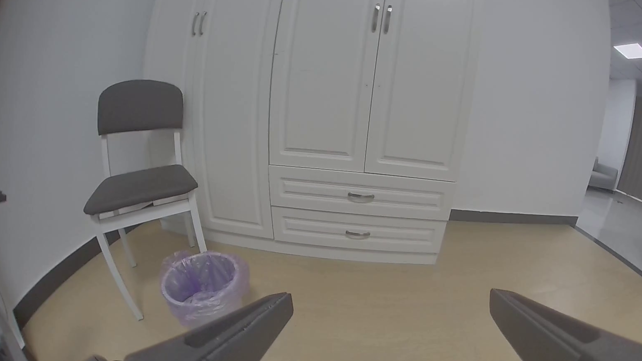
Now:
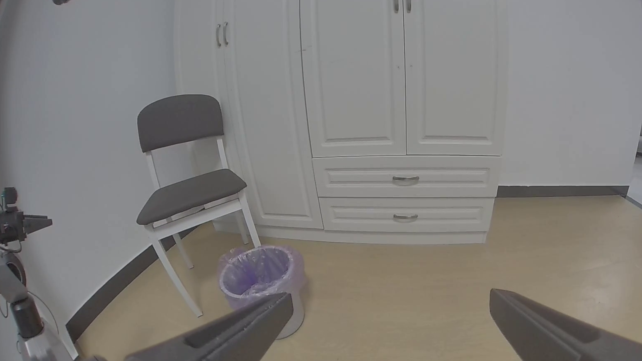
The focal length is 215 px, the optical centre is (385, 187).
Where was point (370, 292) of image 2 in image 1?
[317, 308]
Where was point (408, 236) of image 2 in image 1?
[359, 253]
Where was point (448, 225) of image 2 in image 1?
[399, 245]
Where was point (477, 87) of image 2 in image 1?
[440, 114]
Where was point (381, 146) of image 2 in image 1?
[339, 161]
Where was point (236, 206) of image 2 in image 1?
[186, 206]
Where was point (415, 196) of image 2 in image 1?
[369, 214]
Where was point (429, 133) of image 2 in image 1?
[388, 153]
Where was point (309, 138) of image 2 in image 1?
[269, 144]
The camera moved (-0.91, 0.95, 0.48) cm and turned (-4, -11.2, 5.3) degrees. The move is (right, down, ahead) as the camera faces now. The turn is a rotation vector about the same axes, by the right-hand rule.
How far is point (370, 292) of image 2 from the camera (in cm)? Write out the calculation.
Same point in image 1: (317, 308)
Lens distortion: too large to triangulate
Depth by eye: about 76.5 cm
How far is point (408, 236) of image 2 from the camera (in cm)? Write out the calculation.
Same point in image 1: (359, 253)
Lens distortion: small
Corrected for the turn = (359, 253) rotated by (4, 11.2, -5.3) degrees = (407, 237)
Shift in x = 407 - 408 = -1 px, too small to triangulate
Depth by eye: about 100.9 cm
